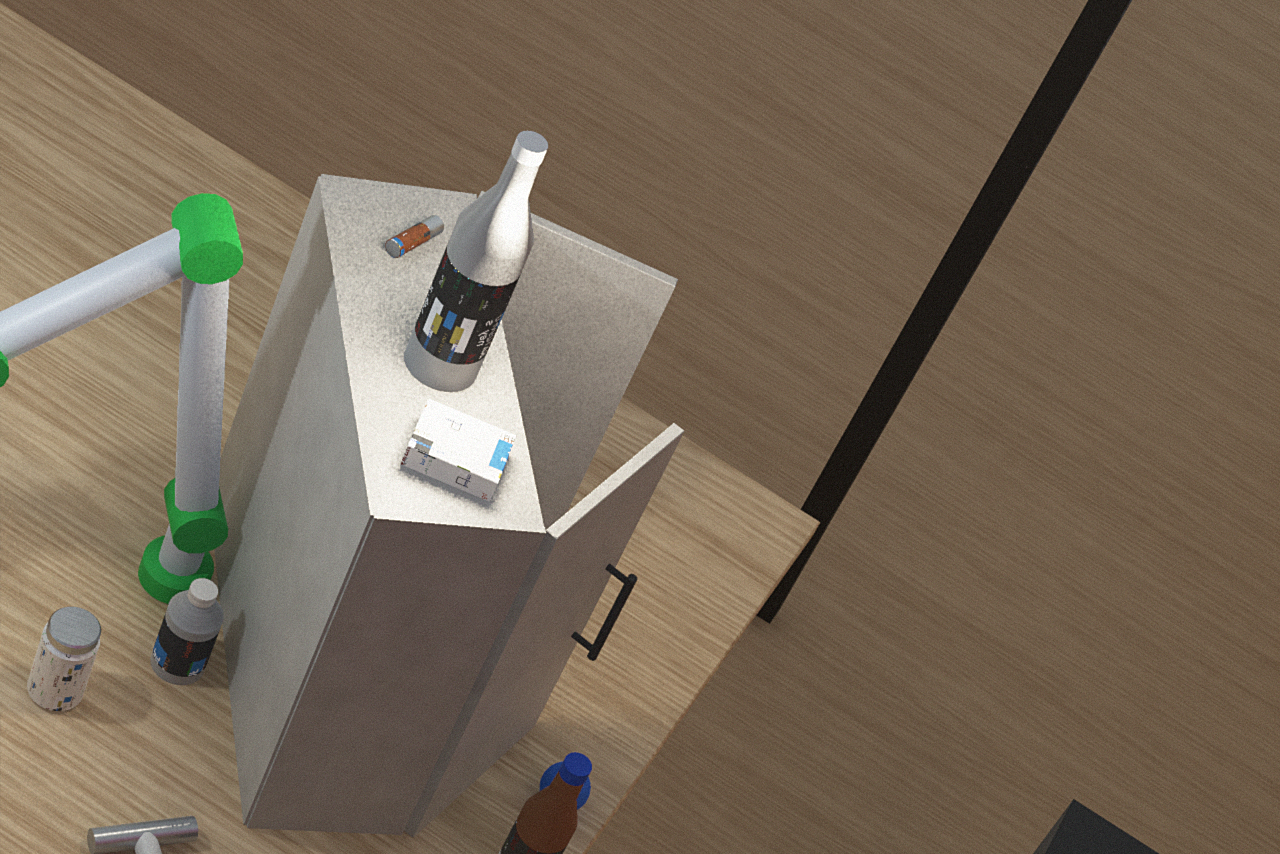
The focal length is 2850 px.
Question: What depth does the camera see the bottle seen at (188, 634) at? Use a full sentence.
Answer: The distance from the camera to the bottle seen at (188, 634) comes out to 3.03 m.

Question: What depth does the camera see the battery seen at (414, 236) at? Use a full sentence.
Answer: The distance from the camera to the battery seen at (414, 236) comes out to 2.92 m.

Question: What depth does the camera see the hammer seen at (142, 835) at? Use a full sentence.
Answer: The distance from the camera to the hammer seen at (142, 835) comes out to 2.91 m.

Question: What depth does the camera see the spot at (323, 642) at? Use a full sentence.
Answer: The distance from the camera to the spot at (323, 642) comes out to 2.78 m.

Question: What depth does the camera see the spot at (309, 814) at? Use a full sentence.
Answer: The distance from the camera to the spot at (309, 814) comes out to 3.00 m.

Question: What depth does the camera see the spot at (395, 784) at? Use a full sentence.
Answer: The distance from the camera to the spot at (395, 784) comes out to 2.98 m.

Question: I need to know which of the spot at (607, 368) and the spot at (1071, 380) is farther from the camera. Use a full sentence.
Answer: Of the two, the spot at (607, 368) and the spot at (1071, 380), the farther is the spot at (1071, 380).

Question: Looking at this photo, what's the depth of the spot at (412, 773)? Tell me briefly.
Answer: The depth of the spot at (412, 773) is 2.97 m.

